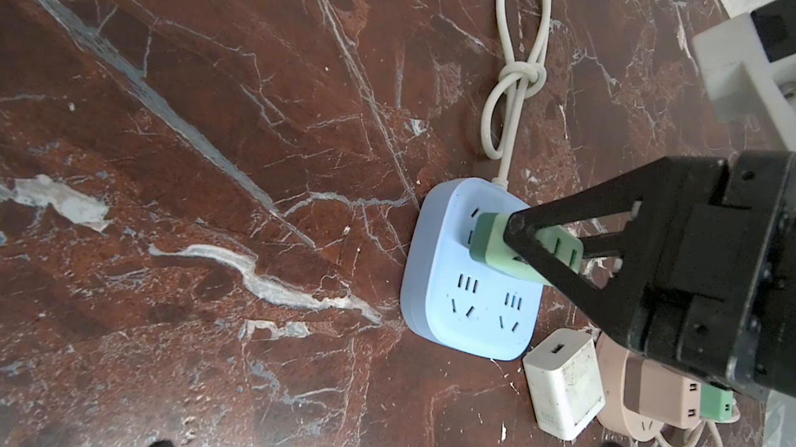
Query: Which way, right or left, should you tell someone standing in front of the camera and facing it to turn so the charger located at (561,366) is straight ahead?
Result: left
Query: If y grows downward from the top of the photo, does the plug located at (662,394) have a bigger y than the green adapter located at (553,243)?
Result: yes
